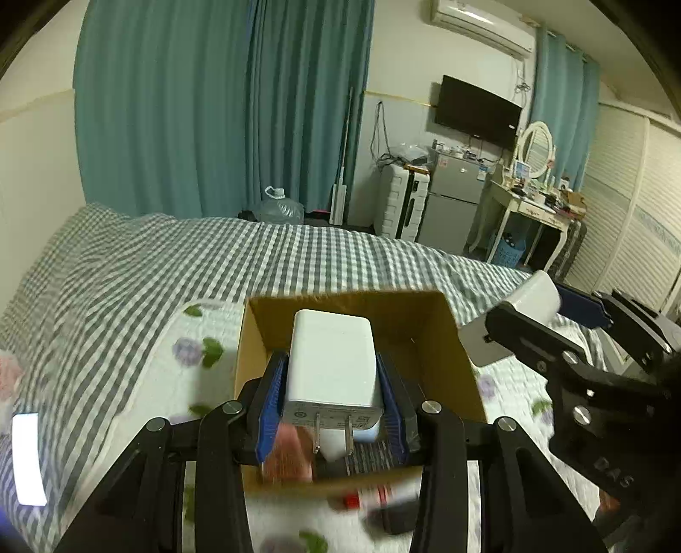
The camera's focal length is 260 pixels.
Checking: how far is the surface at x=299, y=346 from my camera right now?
0.11 meters.
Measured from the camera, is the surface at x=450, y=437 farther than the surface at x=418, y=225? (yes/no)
No.
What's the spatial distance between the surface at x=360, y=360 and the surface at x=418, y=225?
1.84 meters.
